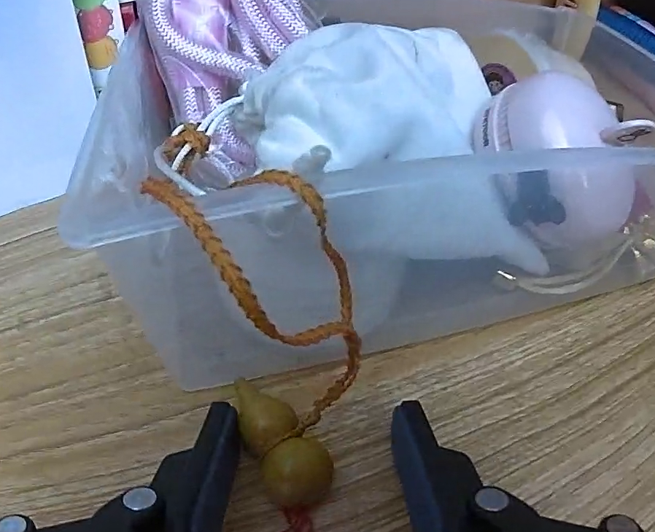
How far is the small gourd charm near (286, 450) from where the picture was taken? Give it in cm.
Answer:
10.4 centimeters
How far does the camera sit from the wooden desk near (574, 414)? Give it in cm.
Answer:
12.7 centimeters
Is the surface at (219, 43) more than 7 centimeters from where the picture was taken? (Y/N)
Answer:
Y
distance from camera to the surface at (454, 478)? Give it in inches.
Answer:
3.2 inches
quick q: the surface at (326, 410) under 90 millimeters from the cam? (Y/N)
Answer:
N
